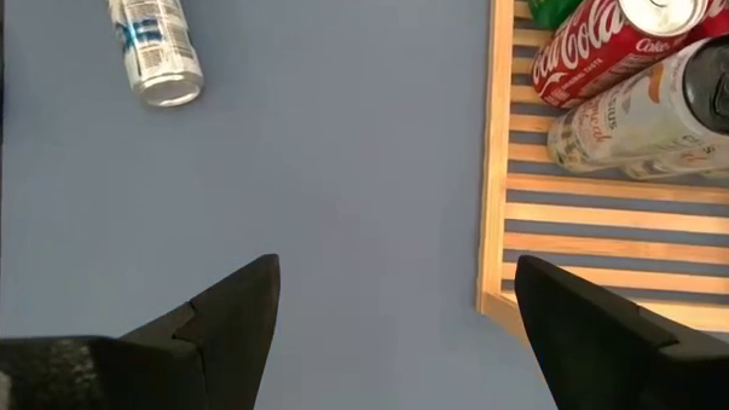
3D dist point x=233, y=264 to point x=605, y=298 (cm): 32.0
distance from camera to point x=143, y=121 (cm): 35.8
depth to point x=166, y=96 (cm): 33.3
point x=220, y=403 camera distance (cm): 7.1
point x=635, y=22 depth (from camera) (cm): 23.7
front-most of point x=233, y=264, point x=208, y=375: point x=208, y=375
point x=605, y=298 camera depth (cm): 7.9
